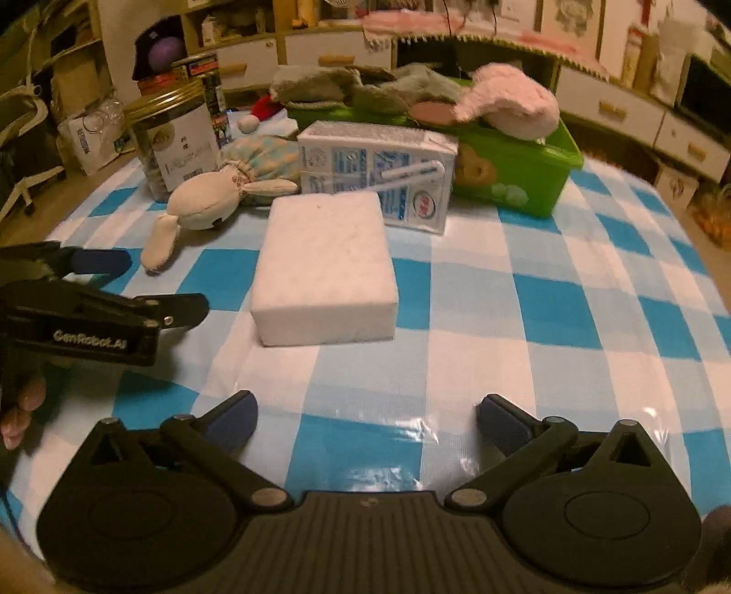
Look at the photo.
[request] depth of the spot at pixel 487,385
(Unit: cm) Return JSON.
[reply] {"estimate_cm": 16}
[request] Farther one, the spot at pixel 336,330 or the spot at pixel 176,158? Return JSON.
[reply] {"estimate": "spot at pixel 176,158"}
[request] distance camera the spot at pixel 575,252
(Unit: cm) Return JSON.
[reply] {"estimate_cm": 22}
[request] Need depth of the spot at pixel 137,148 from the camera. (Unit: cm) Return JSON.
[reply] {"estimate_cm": 24}
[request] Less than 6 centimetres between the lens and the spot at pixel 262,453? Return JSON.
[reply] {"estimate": false}
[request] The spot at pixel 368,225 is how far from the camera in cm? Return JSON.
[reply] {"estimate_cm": 18}
